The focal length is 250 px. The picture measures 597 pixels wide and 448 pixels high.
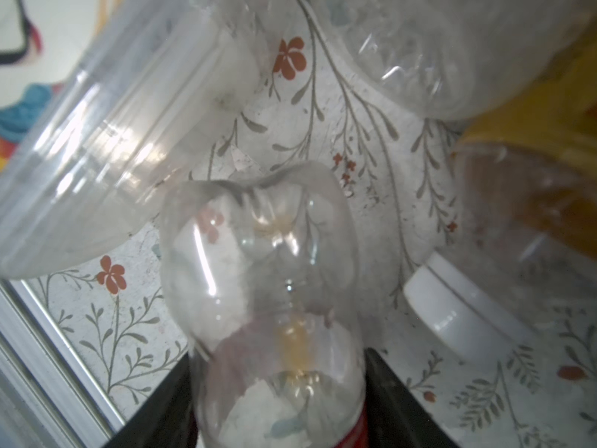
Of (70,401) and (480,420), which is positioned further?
(70,401)

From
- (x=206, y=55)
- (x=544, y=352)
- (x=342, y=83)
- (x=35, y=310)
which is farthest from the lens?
(x=35, y=310)

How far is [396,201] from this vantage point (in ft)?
0.358

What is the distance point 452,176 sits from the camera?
0.105 meters

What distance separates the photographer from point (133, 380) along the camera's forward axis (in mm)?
144

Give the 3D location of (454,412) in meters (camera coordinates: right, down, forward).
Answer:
(0.077, 0.087, 0.131)

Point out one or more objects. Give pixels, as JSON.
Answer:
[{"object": "yellow-capped bottle", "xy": [259, 252]}]

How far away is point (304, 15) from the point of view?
95 millimetres

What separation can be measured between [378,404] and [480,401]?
8.5 centimetres

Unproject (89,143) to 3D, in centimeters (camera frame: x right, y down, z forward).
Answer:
(-5.1, -1.8, 5.7)

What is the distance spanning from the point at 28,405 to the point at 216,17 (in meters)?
0.244

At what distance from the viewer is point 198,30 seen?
0.058 metres

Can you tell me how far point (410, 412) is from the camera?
6.7 centimetres

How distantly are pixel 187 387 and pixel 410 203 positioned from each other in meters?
0.104

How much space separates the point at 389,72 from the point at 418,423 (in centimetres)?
10.5

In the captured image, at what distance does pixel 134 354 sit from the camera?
0.458 feet

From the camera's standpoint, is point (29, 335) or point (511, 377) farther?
point (29, 335)

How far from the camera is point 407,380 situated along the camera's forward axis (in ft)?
0.424
